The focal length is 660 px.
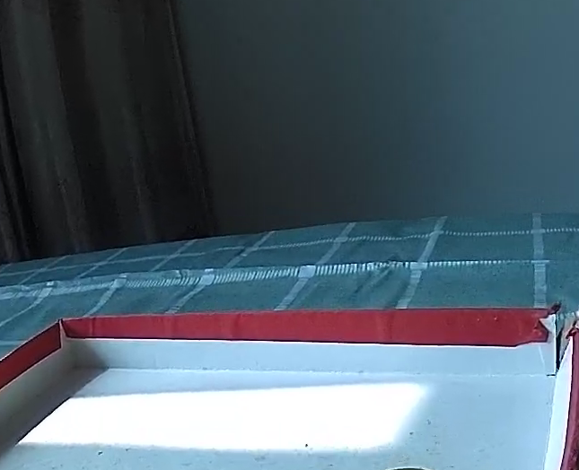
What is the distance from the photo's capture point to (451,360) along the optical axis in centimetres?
32.4

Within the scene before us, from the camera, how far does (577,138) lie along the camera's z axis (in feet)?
3.380

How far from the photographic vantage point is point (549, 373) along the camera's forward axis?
30.4 centimetres

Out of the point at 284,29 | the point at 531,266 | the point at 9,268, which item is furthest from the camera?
the point at 284,29

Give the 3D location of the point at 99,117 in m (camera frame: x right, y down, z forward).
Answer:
(-0.381, -0.240, 1.294)

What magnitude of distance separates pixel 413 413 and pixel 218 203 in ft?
3.952

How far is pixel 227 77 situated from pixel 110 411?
3.626 ft

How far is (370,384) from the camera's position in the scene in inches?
13.06

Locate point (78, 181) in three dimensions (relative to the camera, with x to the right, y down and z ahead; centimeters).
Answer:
(-38.1, -10.5, 117.3)

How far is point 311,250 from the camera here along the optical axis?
60.4 cm

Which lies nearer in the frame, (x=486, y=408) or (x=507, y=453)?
(x=507, y=453)

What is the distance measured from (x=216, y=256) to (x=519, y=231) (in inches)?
11.10

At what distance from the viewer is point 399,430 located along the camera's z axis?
0.945ft

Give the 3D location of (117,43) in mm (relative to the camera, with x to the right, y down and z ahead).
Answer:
(-352, -389, 1287)

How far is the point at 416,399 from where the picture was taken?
31.0cm

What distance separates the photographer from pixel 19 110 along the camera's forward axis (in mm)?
1094

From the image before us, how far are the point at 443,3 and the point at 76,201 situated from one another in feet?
2.360

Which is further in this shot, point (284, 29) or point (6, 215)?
point (284, 29)

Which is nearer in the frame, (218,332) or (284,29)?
(218,332)

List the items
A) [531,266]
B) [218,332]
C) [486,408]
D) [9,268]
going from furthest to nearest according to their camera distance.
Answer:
[9,268]
[531,266]
[218,332]
[486,408]

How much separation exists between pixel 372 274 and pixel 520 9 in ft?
2.390

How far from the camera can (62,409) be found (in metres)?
0.370

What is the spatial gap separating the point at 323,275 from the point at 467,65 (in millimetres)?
718
